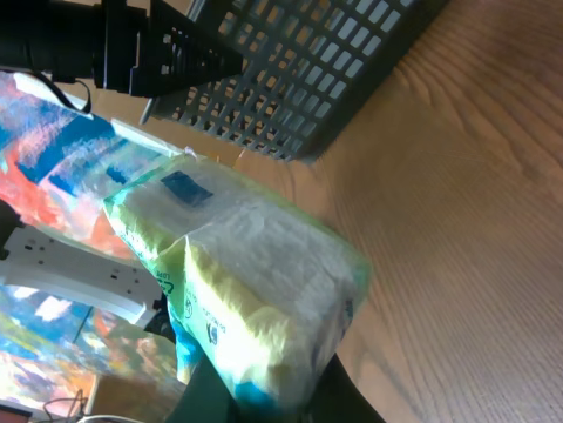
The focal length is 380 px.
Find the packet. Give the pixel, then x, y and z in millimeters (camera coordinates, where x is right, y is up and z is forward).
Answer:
(241,276), at (-8, -13, 73)

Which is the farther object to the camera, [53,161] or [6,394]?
[6,394]

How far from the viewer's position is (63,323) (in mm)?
1372

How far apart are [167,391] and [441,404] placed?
1.705m

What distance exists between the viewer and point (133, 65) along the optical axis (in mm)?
263

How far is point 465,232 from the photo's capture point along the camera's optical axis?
0.348m

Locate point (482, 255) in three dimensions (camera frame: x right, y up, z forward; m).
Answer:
(0.166, -0.036, 0.325)

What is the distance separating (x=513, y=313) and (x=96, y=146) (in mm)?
979

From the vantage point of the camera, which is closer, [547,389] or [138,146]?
[547,389]

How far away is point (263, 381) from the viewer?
2.41 inches

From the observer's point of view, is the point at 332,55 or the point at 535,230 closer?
the point at 535,230

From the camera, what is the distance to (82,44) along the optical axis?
0.873 feet

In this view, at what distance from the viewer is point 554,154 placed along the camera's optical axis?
1.008ft

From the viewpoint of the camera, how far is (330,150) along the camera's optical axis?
0.614 m

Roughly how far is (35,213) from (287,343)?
4.043 ft

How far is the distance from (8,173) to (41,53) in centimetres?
91.0

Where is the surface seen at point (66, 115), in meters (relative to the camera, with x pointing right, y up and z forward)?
(-0.537, 0.238, 0.908)

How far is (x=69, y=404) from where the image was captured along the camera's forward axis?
1605 mm
